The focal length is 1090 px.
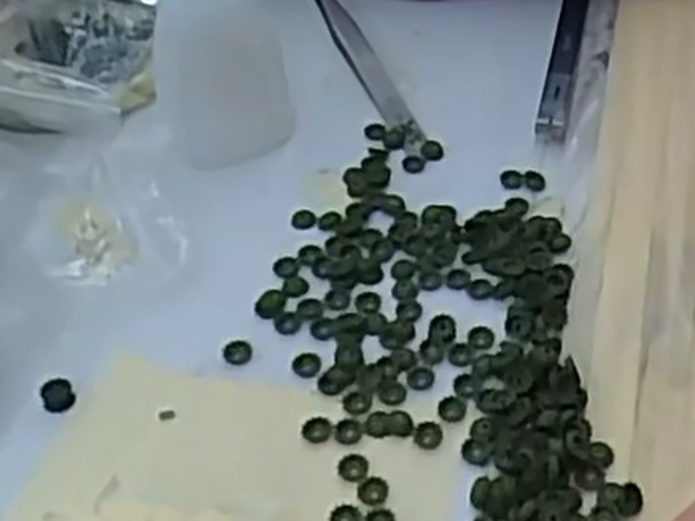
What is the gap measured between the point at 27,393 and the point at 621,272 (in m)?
0.178

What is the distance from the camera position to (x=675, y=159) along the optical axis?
1.235ft

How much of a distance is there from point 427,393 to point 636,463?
0.064 m

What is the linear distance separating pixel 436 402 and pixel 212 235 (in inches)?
3.86

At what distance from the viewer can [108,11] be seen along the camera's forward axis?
44.9 cm

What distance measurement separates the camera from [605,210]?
0.361 metres

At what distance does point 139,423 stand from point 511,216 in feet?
0.435

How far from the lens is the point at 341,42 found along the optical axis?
43.9 cm

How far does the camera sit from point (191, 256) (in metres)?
0.356

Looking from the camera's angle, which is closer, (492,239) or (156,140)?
(492,239)

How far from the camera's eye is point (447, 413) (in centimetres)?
31.4

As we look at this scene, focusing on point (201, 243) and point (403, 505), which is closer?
point (403, 505)

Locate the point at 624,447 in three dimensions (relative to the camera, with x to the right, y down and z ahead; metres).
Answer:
(0.077, 0.052, 0.298)

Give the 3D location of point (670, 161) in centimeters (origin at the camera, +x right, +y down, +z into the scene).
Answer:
(11.4, -3.5, 37.4)

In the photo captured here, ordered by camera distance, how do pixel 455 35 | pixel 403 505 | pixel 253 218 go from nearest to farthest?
pixel 403 505, pixel 253 218, pixel 455 35

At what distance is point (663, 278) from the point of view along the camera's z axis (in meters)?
0.334

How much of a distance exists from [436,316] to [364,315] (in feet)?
0.074

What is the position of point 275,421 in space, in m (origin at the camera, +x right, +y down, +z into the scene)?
(-0.019, 0.045, 0.319)

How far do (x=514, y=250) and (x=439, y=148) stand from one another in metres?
0.061

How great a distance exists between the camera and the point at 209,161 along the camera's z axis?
0.398 m

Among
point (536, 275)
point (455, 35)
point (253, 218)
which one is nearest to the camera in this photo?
point (536, 275)

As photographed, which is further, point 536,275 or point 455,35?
point 455,35

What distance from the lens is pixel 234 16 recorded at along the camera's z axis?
36.9cm
